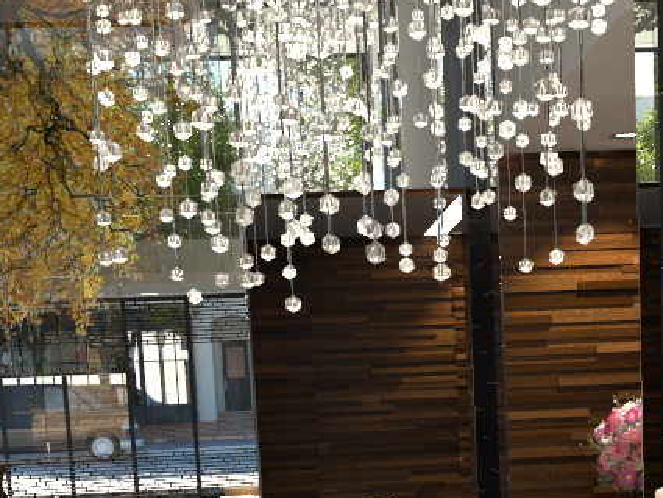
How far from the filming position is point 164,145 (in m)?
8.58

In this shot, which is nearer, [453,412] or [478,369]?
[478,369]

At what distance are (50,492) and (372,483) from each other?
3.75 meters

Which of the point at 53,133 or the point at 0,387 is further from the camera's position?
the point at 0,387

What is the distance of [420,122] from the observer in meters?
3.36

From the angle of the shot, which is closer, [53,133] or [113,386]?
[53,133]

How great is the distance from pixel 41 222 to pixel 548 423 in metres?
3.27

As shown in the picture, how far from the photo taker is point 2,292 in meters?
8.46

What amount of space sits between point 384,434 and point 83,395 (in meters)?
3.71

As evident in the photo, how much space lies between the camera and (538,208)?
8164mm

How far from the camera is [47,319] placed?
8458 millimetres

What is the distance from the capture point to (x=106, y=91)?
3148mm

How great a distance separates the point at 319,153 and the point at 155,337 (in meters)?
1.66

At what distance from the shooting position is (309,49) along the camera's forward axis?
9.60 metres

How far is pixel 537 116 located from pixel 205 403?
11.2 ft

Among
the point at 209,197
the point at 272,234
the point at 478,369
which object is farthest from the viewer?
the point at 272,234

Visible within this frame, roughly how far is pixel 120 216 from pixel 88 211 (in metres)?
0.19

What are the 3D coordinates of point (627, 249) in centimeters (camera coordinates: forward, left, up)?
(816, -176, 1)

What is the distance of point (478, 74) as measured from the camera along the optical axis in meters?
3.94

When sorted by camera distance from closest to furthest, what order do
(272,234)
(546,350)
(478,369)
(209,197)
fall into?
(209,197), (546,350), (478,369), (272,234)

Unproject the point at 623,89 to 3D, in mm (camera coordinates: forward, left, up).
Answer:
(6503, -1351, 715)

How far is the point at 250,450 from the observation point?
30.6 ft

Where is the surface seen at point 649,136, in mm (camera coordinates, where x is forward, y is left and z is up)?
(4780, -1092, 377)
